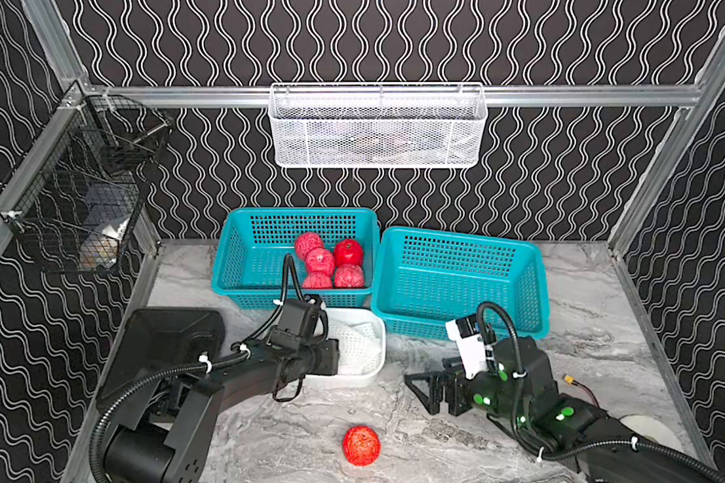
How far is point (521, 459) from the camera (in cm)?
89.2
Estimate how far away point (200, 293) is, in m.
1.137
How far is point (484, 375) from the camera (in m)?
0.730
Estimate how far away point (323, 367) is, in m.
0.880
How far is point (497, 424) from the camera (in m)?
0.711
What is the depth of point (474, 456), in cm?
89.6
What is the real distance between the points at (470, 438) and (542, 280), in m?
0.362
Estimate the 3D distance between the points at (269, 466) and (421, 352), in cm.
37.8
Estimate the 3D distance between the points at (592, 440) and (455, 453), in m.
0.344
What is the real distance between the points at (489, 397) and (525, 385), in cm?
9.0
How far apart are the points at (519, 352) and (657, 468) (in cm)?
18.5
